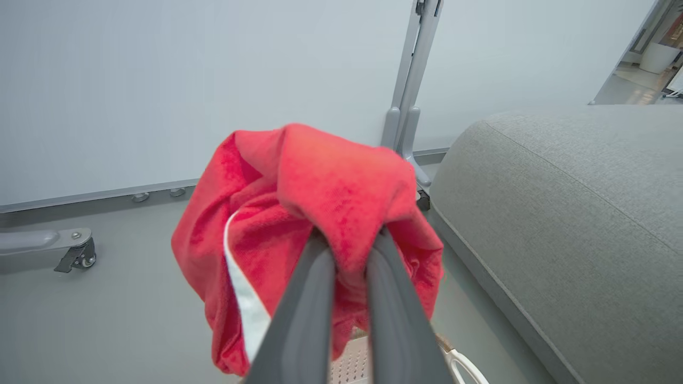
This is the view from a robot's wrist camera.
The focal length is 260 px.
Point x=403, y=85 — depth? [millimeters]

701mm

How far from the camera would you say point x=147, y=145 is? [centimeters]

54.8cm

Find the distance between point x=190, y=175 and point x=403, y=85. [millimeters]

590mm

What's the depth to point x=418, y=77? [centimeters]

69.7cm

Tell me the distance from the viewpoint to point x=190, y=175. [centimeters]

62.8cm

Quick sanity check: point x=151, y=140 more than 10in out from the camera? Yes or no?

yes

